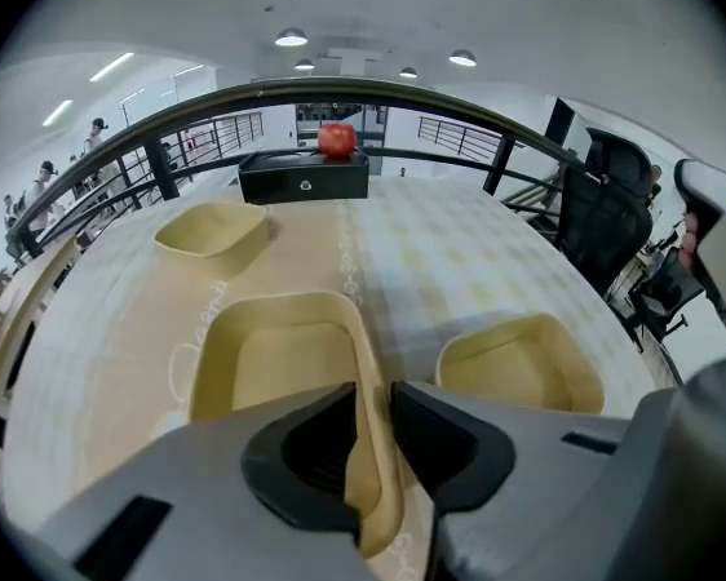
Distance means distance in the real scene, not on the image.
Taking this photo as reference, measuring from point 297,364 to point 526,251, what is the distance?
0.430 metres

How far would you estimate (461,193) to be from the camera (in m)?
0.480

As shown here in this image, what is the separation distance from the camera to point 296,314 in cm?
16.0

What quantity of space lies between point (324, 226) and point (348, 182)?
0.409ft

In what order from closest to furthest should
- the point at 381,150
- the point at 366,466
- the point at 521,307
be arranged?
the point at 366,466
the point at 521,307
the point at 381,150

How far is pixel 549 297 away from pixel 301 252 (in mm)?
377

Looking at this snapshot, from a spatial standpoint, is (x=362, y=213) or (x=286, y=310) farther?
(x=362, y=213)

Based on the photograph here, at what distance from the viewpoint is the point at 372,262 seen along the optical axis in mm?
249

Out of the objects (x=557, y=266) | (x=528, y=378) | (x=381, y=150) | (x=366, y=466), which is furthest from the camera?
(x=381, y=150)

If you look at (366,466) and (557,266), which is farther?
(557,266)

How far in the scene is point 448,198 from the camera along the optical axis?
0.435 m

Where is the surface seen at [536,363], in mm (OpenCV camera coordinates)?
(181, 78, 154)

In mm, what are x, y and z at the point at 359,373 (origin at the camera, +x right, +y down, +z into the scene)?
(-3, 65, 146)

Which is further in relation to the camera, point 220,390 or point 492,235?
point 492,235

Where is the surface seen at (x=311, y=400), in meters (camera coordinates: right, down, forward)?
(-0.023, 0.050, 0.080)

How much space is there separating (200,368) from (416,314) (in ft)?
0.637

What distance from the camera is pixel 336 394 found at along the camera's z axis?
88 mm

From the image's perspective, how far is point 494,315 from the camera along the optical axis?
202mm

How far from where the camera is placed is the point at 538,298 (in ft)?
0.741

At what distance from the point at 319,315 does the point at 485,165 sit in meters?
1.004

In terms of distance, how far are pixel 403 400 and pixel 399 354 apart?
8.5 cm

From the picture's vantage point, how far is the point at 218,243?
26.3 cm

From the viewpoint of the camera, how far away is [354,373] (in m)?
0.146
